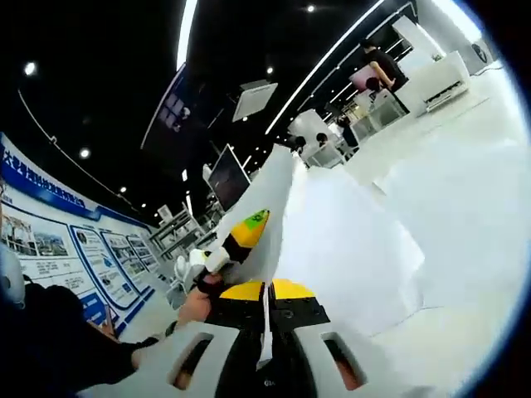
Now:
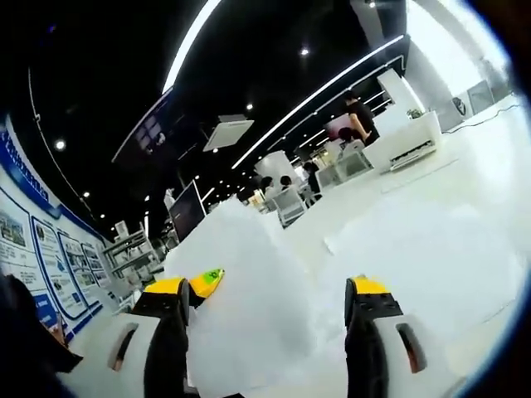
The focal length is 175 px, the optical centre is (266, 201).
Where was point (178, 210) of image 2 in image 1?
[217, 178]
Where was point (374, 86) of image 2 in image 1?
[391, 35]
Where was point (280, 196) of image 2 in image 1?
[318, 153]
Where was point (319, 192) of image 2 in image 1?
[356, 146]
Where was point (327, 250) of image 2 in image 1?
[378, 192]
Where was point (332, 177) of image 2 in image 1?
[367, 129]
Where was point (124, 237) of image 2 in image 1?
[169, 220]
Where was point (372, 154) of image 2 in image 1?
[405, 97]
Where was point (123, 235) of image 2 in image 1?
[167, 218]
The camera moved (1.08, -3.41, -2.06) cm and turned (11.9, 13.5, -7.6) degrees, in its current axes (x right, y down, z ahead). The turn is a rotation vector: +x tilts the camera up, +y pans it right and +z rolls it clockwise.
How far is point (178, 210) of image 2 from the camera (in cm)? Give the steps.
In image 1: (217, 178)
Lens distortion: too large to triangulate
Estimated depth: about 80.2 cm
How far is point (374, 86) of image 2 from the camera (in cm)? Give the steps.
In image 1: (391, 35)
Lens distortion: too large to triangulate
Estimated depth: about 413.1 cm
